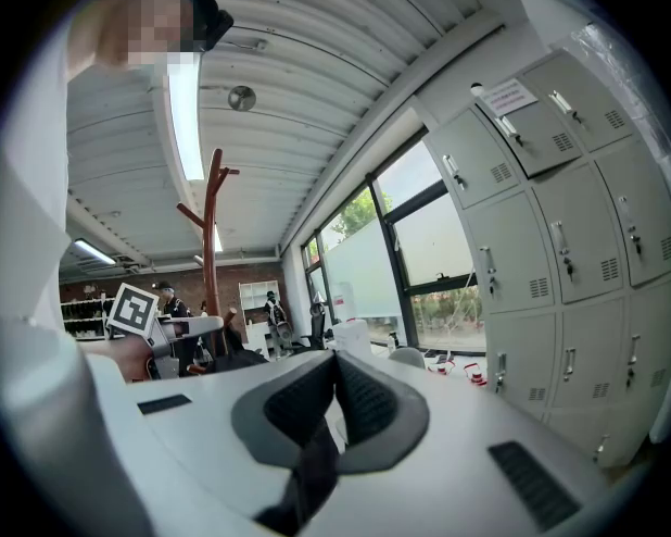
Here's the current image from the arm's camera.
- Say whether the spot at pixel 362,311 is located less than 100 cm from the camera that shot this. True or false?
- False
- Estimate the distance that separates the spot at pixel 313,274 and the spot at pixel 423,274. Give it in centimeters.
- 273.9 cm
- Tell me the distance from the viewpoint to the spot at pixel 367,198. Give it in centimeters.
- 208.0 cm
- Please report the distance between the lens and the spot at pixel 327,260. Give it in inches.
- 123.3 in
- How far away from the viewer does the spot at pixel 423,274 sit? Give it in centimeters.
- 150.2 cm
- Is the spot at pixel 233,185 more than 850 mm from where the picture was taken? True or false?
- True
